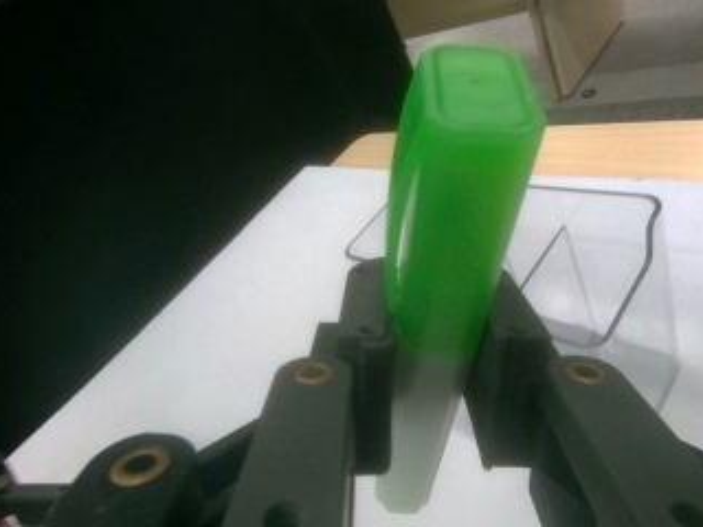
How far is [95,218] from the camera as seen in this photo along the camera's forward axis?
104.9 centimetres

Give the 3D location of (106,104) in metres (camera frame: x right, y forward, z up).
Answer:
(-0.514, 1.034, 0.336)

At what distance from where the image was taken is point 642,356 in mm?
182

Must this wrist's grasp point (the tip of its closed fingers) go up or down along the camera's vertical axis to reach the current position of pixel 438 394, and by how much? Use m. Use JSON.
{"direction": "down", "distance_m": 0.018}

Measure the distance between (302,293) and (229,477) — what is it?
0.35m

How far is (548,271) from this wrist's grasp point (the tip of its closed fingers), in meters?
0.12

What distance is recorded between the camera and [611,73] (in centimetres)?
168.1

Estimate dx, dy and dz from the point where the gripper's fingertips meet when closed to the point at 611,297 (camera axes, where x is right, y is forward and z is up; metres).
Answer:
(0.101, 0.096, -0.009)

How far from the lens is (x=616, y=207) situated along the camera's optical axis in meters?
0.18

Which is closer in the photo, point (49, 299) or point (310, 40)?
point (49, 299)

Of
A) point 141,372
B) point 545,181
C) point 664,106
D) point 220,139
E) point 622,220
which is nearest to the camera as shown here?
point 622,220

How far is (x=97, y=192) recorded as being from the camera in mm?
1046

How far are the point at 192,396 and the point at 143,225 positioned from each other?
813 millimetres

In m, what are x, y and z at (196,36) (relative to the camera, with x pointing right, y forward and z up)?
(-0.353, 1.115, 0.522)

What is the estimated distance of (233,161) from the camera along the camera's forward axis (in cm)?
120.5

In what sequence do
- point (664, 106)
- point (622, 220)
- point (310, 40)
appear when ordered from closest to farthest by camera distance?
1. point (622, 220)
2. point (310, 40)
3. point (664, 106)

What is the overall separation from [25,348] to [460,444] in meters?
1.05

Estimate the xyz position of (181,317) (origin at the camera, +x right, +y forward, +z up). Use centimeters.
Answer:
(-16.9, 48.9, -5.4)

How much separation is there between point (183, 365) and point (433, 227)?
0.40 metres

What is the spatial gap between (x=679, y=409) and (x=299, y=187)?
450 mm

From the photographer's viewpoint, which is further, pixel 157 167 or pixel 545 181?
pixel 157 167

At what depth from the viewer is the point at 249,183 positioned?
1240mm

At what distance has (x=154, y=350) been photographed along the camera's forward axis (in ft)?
1.54

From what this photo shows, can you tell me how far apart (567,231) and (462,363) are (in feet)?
0.48

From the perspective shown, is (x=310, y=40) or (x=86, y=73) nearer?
(x=86, y=73)

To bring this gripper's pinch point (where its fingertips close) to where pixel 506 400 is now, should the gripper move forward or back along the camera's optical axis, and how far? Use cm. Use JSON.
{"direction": "back", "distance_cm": 3.6}

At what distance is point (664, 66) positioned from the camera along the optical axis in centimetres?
155.3
